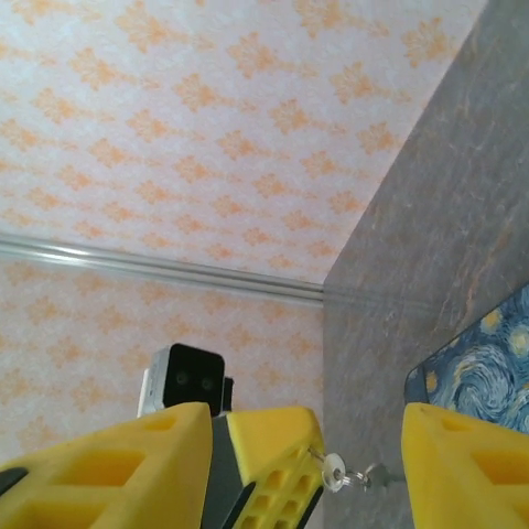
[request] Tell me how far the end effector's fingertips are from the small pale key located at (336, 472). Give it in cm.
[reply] 11.1
